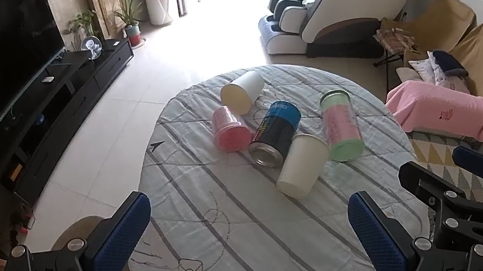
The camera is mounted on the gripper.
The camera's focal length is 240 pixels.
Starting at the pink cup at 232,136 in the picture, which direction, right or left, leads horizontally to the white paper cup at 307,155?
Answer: right
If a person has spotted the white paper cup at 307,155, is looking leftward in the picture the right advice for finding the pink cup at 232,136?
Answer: yes
